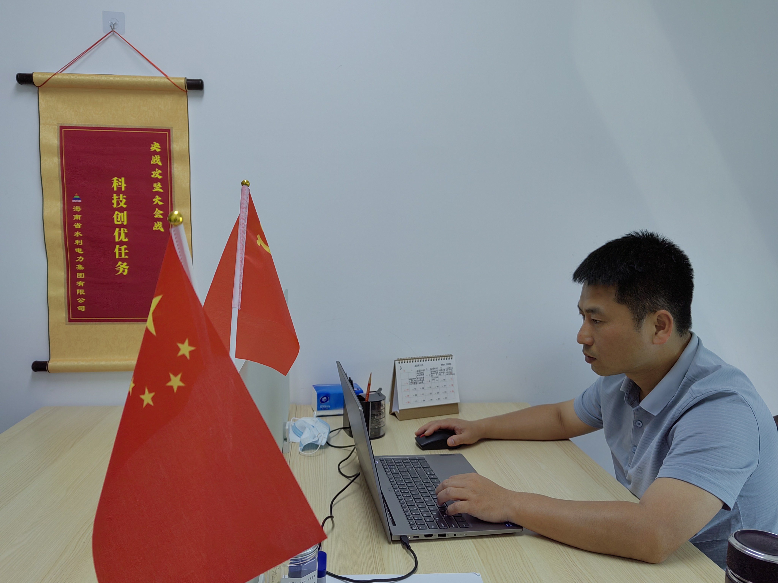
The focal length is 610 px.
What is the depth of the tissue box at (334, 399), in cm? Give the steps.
Edges: (312, 394), (363, 392)
Physical size ≈ 15.2 cm
Size in pixels = √((363 - 312)² + (394 - 392)²) = 51 px
Distance from the camera = focal length · physical size / size in pixels = 610 · 15.2 / 51 = 181.8 cm
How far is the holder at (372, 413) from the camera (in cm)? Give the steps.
Edges: (370, 392), (383, 436)
Physical size ≈ 12.1 cm
Size in pixels = √((383 - 370)² + (436 - 392)²) = 46 px
Distance from the camera = focal length · physical size / size in pixels = 610 · 12.1 / 46 = 160.5 cm
